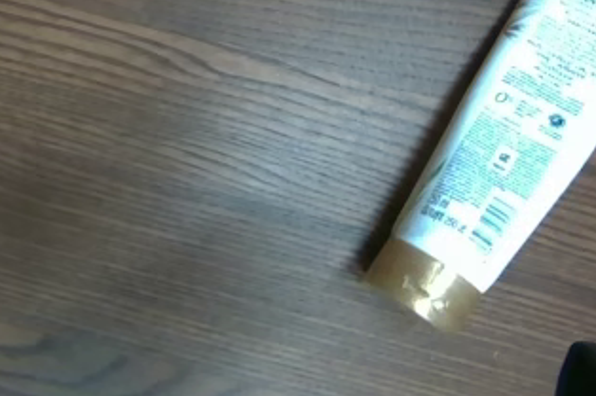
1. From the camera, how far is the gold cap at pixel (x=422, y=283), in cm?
roughly 27.0 centimeters
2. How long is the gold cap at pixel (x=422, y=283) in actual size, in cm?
roughly 4.7 centimeters
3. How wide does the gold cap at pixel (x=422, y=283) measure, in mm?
roughly 24 millimeters
